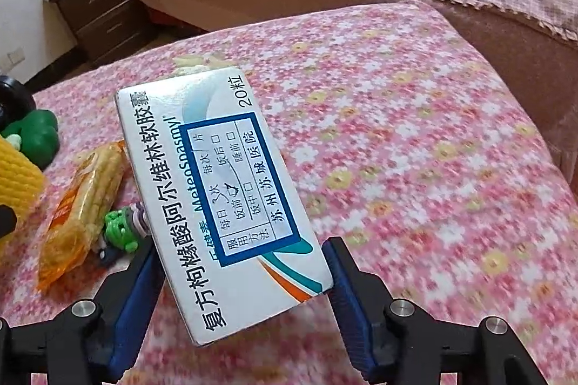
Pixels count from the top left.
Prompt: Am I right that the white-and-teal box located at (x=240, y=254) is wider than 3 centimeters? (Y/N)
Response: Y.

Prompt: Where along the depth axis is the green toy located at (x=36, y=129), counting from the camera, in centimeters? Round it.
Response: Around 25 centimeters.

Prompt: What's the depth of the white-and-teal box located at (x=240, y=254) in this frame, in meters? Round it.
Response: Around 0.10 meters.

